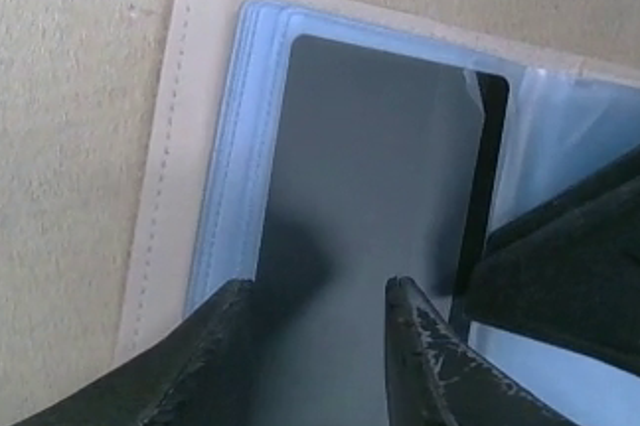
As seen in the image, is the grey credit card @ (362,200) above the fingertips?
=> Yes
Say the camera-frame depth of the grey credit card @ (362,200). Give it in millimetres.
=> About 175 mm
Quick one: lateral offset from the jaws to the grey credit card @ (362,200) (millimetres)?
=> Right by 9 mm
